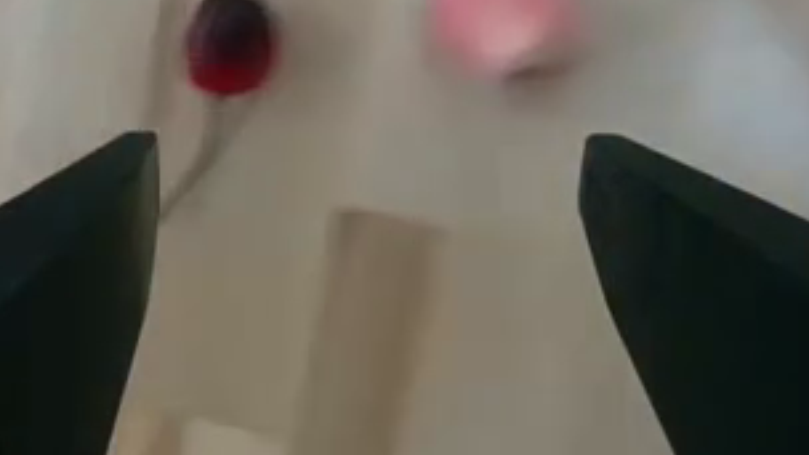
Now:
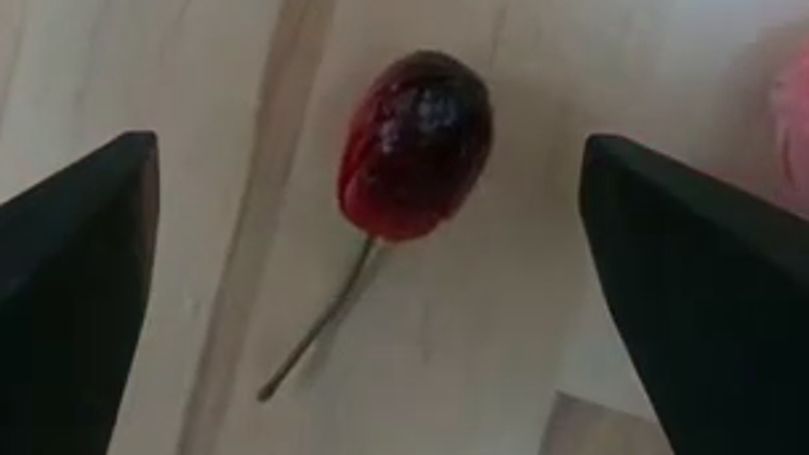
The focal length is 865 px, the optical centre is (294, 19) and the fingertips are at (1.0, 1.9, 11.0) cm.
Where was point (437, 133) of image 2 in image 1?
[235, 23]
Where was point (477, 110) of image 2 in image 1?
[264, 13]
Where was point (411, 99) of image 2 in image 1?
[216, 7]
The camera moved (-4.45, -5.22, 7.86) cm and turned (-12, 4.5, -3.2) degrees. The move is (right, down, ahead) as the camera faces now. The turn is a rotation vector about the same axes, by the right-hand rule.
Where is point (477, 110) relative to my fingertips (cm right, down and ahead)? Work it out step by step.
Match in image 1: (264, 13)
Lens distortion: small
Without the rotation = (264, 13) rotated by (12, -4.5, 3.2) degrees = (199, -175)
Disparity in y = -175 - 110 = -285 px
Pixels from centre = -175 - 19 = -194 px
Depth = (focal length * move down - pixels from centre * move ahead) / disparity = (865 * (-5.22) - (-194) * 7.86) / (-285) = (-4515.3 - (-1524.84)) / (-285) = -2990.46 / (-285) = 10.5 cm
Right of the camera = (x - centre x) * depth / focal length = (477 - 294) * 10.5 / 865 = 2.2 cm
Down from the camera = (y - centre y) * depth / focal length = (110 - 19) * 10.5 / 865 = 1.1 cm
From the fingertips = (right, down, depth) - fingertips = (2.2, 1.1, 10.5) - (1.0, 1.9, 11.0) = (1.2, -0.8, -0.5) cm
Between the fingers? yes
